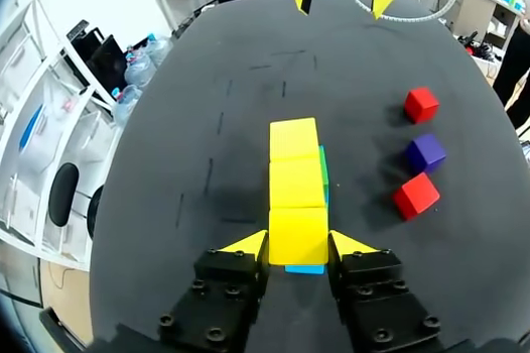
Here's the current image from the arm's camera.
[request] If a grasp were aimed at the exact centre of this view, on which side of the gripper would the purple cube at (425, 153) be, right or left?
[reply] right
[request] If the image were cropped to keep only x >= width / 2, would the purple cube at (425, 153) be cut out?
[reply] no
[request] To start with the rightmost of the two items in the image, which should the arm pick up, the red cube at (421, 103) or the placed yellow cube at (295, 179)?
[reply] the red cube
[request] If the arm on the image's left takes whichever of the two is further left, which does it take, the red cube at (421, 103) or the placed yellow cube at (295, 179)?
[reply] the placed yellow cube
